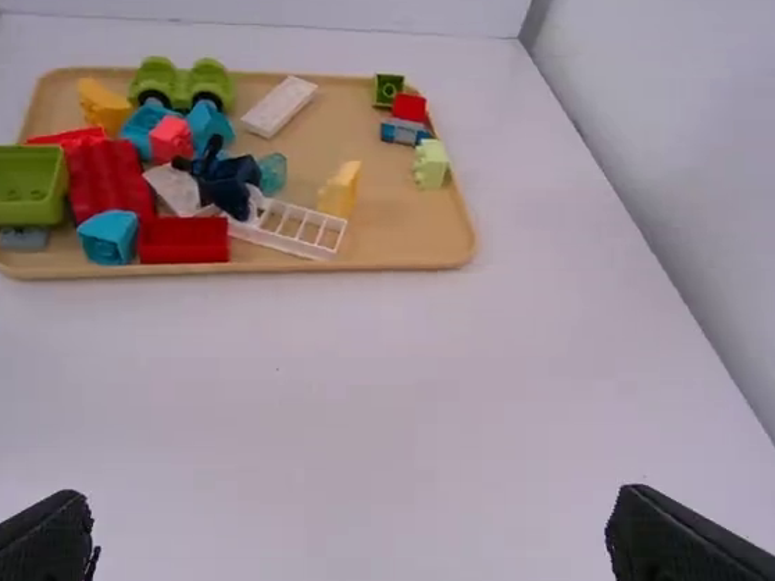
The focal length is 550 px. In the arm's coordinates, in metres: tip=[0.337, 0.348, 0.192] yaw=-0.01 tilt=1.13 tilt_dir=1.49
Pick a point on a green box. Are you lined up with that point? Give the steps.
Green box: pixel (7, 186)
Spot straight below the gripper: below the image
Error right in the image ~ -0.235 m
Error up in the image ~ 0.299 m
Image right, in the arm's axes = (cos(yaw), sin(yaw)) = (cos(-0.01), sin(-0.01)) = (1.000, -0.010)
Image up, in the arm's axes = (-sin(yaw), cos(yaw)) = (0.010, 1.000)
Move = error right * image right + error up * image up = -0.235 * (1.000, -0.010) + 0.299 * (0.010, 1.000) = (-0.232, 0.301) m
Target = tip + move = (0.337, 0.348) + (-0.232, 0.301) = (0.105, 0.649) m
Distance to move = sqrt((-0.232)**2 + 0.301**2) = 0.380 m
Lined up (within 0.02 m)? 0.380 >= 0.02, so no
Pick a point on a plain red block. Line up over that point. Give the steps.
Plain red block: pixel (168, 239)
Spot straight below the gripper: below the image
Error right in the image ~ -0.109 m
Error up in the image ~ 0.260 m
Image right, in the arm's axes = (cos(yaw), sin(yaw)) = (cos(-0.01), sin(-0.01)) = (1.000, -0.010)
Image up, in the arm's axes = (-sin(yaw), cos(yaw)) = (0.010, 1.000)
Move = error right * image right + error up * image up = -0.109 * (1.000, -0.010) + 0.260 * (0.010, 1.000) = (-0.106, 0.261) m
Target = tip + move = (0.337, 0.348) + (-0.106, 0.261) = (0.231, 0.609) m
Distance to move = sqrt((-0.106)**2 + 0.261**2) = 0.282 m
Lined up to begin with (within 0.02 m)? 0.282 >= 0.02, so no
